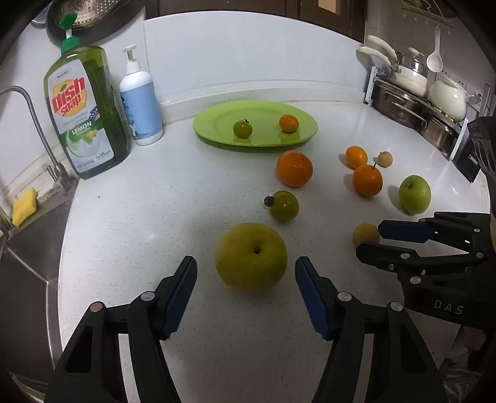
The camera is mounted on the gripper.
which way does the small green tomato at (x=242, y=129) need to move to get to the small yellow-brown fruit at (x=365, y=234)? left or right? Right.
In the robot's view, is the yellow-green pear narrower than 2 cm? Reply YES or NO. NO.
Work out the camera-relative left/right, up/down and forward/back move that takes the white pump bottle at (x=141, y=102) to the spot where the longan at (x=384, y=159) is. Right by 39.3 cm / down by 8.9 cm / forward by 0.4 cm.
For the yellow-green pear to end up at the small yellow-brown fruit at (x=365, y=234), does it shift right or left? Right.
